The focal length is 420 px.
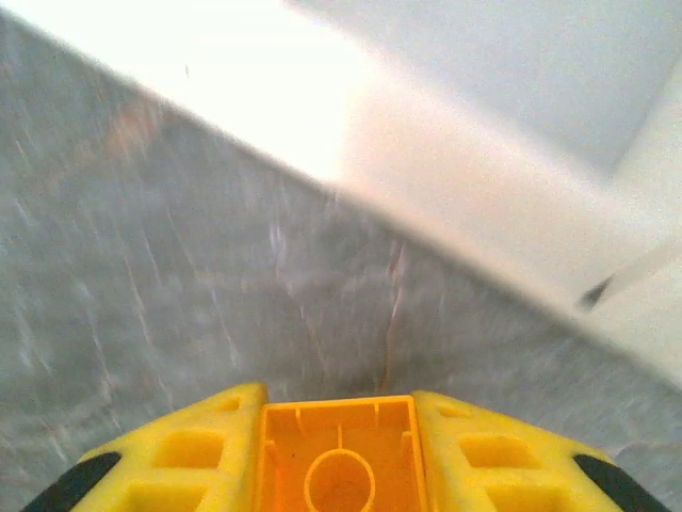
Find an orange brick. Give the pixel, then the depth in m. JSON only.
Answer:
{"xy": [340, 453], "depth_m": 0.077}

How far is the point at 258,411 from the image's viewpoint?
3.13 inches

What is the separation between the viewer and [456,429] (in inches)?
2.82

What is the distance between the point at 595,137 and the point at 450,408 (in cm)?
8.2

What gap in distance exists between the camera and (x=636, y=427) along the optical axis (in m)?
0.112

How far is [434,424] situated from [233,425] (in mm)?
35

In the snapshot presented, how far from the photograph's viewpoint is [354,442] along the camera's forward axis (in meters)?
0.083

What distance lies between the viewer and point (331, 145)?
115 millimetres

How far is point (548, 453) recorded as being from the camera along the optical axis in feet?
0.209

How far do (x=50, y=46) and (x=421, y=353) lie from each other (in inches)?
5.37

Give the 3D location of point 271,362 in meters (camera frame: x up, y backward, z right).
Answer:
(-0.030, -0.116, -0.021)

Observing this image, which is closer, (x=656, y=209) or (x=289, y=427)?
(x=289, y=427)

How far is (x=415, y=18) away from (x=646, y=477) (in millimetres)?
139

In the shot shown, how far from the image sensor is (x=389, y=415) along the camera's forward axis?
0.083 meters

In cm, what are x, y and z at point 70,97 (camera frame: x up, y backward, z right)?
(4.4, -11.8, -7.9)

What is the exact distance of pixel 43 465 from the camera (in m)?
0.118
